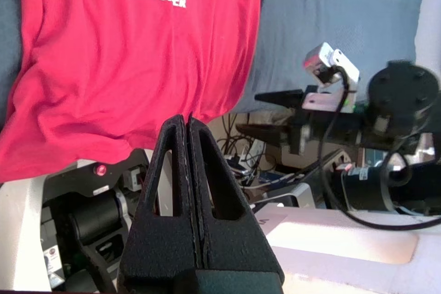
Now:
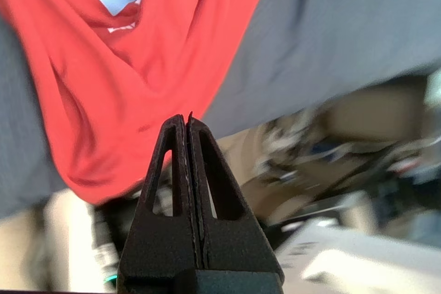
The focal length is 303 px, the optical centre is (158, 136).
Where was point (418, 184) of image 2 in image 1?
[359, 183]
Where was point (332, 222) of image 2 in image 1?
[286, 206]
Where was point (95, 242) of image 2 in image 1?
[43, 241]
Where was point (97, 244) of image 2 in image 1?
[45, 244]
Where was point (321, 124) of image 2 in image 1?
[273, 155]
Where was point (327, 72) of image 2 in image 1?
[283, 71]
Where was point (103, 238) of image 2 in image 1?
[53, 239]
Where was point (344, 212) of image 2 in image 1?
[297, 198]
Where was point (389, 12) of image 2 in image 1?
[333, 31]
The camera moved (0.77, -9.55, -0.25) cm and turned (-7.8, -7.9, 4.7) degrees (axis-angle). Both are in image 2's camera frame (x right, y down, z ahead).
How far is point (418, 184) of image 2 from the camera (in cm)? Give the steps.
Same point in image 1: (359, 183)
Lens distortion: small
Without the rotation = (359, 183) rotated by (7.8, 7.9, -4.7) degrees = (425, 124)
Disparity in y = 124 - 184 = -60 px
Pixels from centre = 124 - 136 = -12 px
Depth = (focal length × move down - pixels from centre × move ahead) / disparity = (303 × (-9.55) - (-12) × (-0.25)) / (-60) = (-2893.65 - 3) / (-60) = -2896.65 / (-60) = 48.3 cm
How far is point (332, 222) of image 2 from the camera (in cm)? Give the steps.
Same point in image 1: (286, 206)
Lens distortion: small
Without the rotation = (286, 206) rotated by (7.8, 7.9, -4.7) degrees = (339, 154)
Disparity in y = 154 - 222 = -68 px
Pixels from centre = 154 - 136 = 18 px
Depth = (focal length × move down - pixels from centre × move ahead) / disparity = (303 × (-9.55) - 18 × (-0.25)) / (-68) = (-2893.65 - (-4.5)) / (-68) = -2889.15 / (-68) = 42.5 cm
